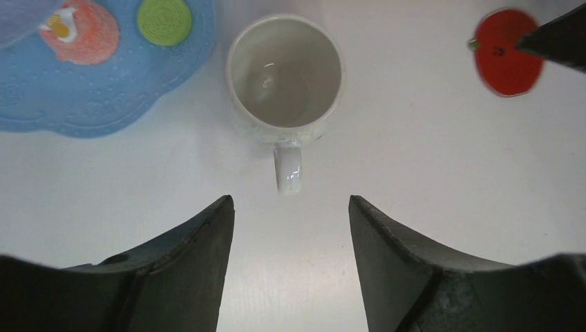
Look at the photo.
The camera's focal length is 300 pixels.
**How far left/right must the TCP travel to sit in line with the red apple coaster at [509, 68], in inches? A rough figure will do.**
right 9 inches

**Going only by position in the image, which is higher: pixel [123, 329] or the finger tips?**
the finger tips

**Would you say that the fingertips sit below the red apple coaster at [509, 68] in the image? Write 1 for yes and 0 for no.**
1

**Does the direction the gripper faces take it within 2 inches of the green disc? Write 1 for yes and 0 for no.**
0

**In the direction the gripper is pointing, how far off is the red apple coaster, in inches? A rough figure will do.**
7 inches

